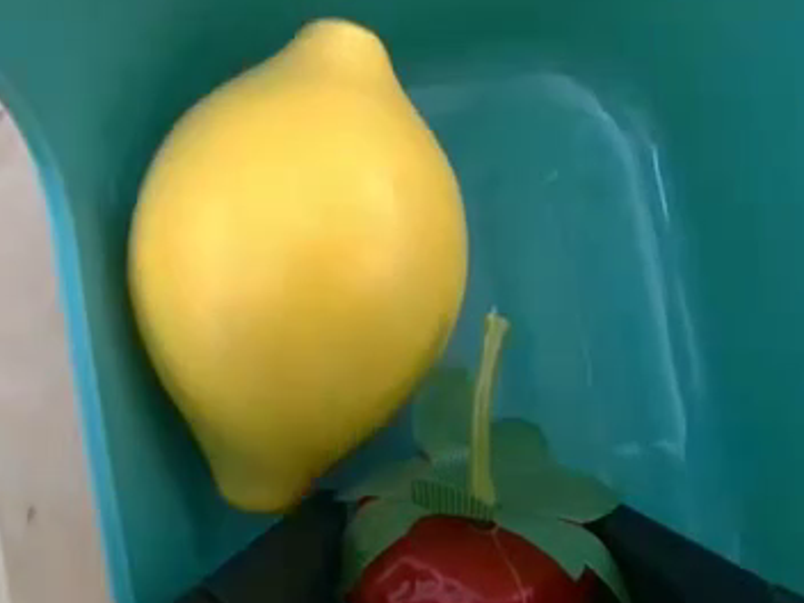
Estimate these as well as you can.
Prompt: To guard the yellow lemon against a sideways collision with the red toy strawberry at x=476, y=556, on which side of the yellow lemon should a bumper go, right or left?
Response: right

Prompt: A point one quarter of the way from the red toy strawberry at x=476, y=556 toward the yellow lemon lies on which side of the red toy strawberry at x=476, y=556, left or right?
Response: left

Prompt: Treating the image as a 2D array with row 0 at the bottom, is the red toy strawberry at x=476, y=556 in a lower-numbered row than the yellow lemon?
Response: yes

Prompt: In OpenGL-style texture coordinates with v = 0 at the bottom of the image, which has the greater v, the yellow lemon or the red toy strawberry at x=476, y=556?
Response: the yellow lemon

